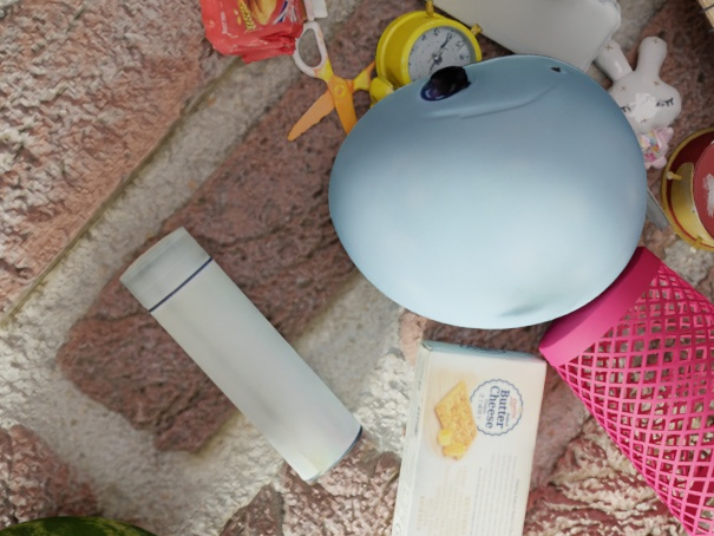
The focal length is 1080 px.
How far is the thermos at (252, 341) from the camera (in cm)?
89.0
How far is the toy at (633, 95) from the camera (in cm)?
97.3
